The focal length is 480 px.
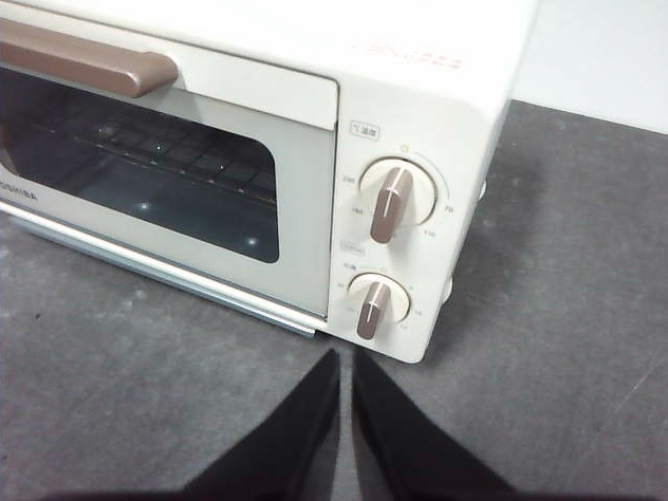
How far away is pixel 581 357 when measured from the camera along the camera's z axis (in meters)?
0.340

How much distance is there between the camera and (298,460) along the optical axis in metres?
0.073

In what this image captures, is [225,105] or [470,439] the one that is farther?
[470,439]

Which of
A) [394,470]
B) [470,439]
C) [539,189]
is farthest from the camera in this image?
[539,189]

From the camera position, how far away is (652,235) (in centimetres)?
44.4

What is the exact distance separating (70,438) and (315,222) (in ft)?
0.630

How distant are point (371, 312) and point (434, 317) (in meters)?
0.040

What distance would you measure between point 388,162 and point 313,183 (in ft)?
0.149

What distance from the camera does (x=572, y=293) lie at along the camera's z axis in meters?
0.385

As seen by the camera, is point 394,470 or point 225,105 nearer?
point 394,470

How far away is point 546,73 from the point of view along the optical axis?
601 mm

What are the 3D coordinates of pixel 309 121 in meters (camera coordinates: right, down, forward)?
(-0.011, -0.057, 0.211)

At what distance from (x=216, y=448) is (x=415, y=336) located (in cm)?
13.4

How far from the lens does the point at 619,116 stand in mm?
599

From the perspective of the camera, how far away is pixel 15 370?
1.023 ft

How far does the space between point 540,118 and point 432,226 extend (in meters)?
0.463

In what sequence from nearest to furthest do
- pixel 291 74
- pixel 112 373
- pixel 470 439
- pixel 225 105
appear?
pixel 291 74 < pixel 225 105 < pixel 470 439 < pixel 112 373

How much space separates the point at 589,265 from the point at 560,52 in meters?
0.313

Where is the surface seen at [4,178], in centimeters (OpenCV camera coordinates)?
(-24.8, -5.5, 36.5)

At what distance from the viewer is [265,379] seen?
1.035ft

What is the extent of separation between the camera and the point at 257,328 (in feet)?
1.132

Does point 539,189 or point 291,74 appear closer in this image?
point 291,74

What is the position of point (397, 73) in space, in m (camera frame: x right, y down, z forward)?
(0.025, -0.070, 0.186)
